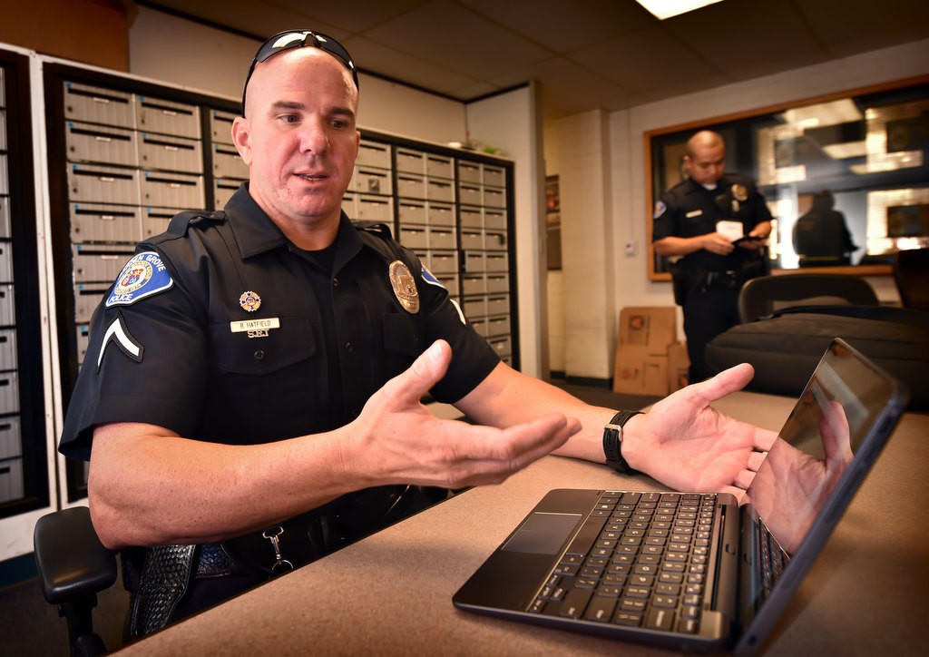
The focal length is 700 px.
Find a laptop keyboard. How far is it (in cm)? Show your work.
Position in the image: (636, 563)
Opposite edges: (532, 612), (712, 523)
Apparent span = √((712 - 532)² + (612 - 523)²) = 201 px
Real span ≈ 16.8 cm
Distance = focal length × real span / apparent span = 700 × 16.8 / 201 = 58.5 cm
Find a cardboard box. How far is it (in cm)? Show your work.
Position in the image: (649, 327)
Opposite edges: (620, 326), (676, 329)
Apparent span = √((676 - 620)² + (329 - 326)²) = 56 px
Real span ≈ 34.4 cm
Distance = focal length × real span / apparent span = 700 × 34.4 / 56 = 430.0 cm
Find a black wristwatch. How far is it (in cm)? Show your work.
Position in the image: (617, 441)
Opposite edges: (616, 470), (620, 411)
Apparent span = √((620 - 616)² + (470 - 411)²) = 59 px
Real span ≈ 7.3 cm
Distance = focal length × real span / apparent span = 700 × 7.3 / 59 = 86.6 cm
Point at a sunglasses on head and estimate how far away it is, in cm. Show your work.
Position in the image: (298, 43)
Opposite edges: (252, 60), (343, 45)
Apparent span = √((343 - 252)² + (60 - 45)²) = 92 px
Real span ≈ 13.7 cm
Distance = focal length × real span / apparent span = 700 × 13.7 / 92 = 104.2 cm
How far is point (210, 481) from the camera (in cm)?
69.2
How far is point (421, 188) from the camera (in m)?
3.23
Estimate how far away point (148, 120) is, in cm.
215.7
